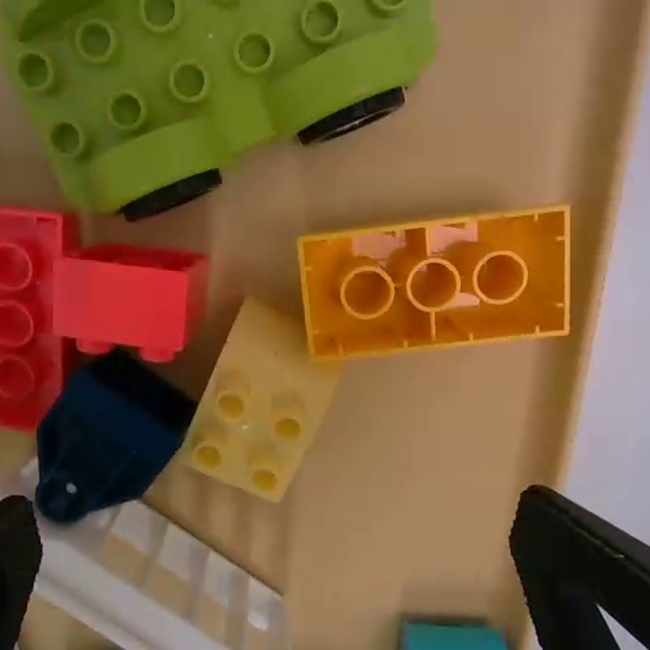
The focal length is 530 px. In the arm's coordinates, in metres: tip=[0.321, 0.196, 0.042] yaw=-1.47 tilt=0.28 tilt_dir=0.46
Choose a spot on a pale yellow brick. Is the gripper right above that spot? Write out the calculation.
Pale yellow brick: at (259, 386)
Spot straight below the gripper: (293, 425)
Gap right in the picture ≈ -0.009 m
Gap up in the picture ≈ 0.010 m
Picture right, in the arm's axes = (cos(yaw), sin(yaw)) = (cos(-1.47), sin(-1.47)) = (0.101, -0.995)
Picture up, in the arm's axes = (-sin(yaw), cos(yaw)) = (0.995, 0.101)
Move = gap right * picture right + gap up * picture up = -0.009 * (0.101, -0.995) + 0.010 * (0.995, 0.101) = (0.009, 0.010) m
Goal = tip + move = (0.321, 0.196) + (0.009, 0.010) = (0.330, 0.206) m
Length of the move = sqrt(0.009^2 + 0.010^2) = 0.013 m
Lined up (within 0.02 m)? 0.013 < 0.02, so yes
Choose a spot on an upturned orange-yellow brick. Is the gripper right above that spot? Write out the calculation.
Upturned orange-yellow brick: at (505, 278)
Spot straight below the gripper: (293, 425)
Gap right in the picture ≈ 0.054 m
Gap up in the picture ≈ 0.039 m
Picture right, in the arm's axes = (cos(yaw), sin(yaw)) = (cos(-1.47), sin(-1.47)) = (0.101, -0.995)
Picture up, in the arm's axes = (-sin(yaw), cos(yaw)) = (0.995, 0.101)
Move = gap right * picture right + gap up * picture up = 0.054 * (0.101, -0.995) + 0.039 * (0.995, 0.101) = (0.044, -0.050) m
Goal = tip + move = (0.321, 0.196) + (0.044, -0.050) = (0.365, 0.146) m
Length of the move = sqrt(0.044^2 + (-0.050)^2) = 0.067 m
Lined up (within 0.02 m)? 0.067 >= 0.02, so no
